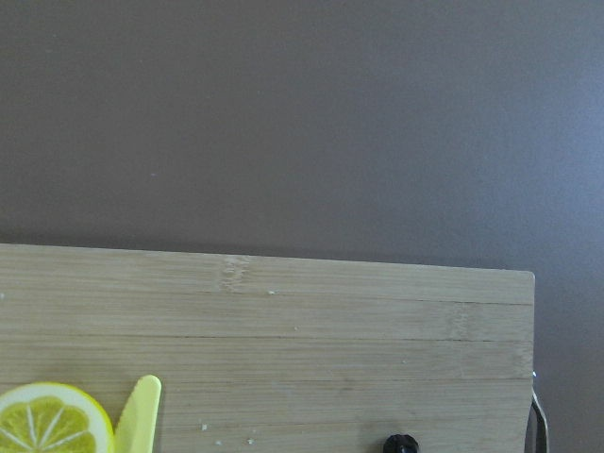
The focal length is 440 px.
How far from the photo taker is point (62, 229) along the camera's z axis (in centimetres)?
22.1

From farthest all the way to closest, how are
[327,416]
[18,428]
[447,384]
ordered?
[447,384], [327,416], [18,428]

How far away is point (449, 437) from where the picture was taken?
26.0 cm

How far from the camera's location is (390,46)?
0.275 m

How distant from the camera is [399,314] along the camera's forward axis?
256 mm

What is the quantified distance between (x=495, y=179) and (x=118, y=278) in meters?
0.237

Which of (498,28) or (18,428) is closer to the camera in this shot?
(18,428)

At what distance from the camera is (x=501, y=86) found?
29.5 cm

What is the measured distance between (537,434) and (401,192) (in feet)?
0.597

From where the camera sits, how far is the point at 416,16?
0.281 m

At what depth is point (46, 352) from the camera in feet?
0.667

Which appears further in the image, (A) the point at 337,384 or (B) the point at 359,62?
(B) the point at 359,62

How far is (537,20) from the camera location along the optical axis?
30.5 cm

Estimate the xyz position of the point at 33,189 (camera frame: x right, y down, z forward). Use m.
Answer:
(-0.135, -0.020, 0.219)

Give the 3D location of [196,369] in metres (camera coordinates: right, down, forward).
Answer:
(-0.054, 0.071, 0.223)

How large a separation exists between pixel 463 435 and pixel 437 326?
68 millimetres

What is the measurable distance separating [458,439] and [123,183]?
241 millimetres

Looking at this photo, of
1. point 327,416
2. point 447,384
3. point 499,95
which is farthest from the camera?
point 499,95

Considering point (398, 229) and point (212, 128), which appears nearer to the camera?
point (212, 128)

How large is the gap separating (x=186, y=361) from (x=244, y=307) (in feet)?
0.130

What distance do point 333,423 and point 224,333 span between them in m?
0.079

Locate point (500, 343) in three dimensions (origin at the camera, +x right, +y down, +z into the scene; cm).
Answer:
(12.3, 7.1, 27.2)

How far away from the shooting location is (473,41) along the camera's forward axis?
29.0 cm
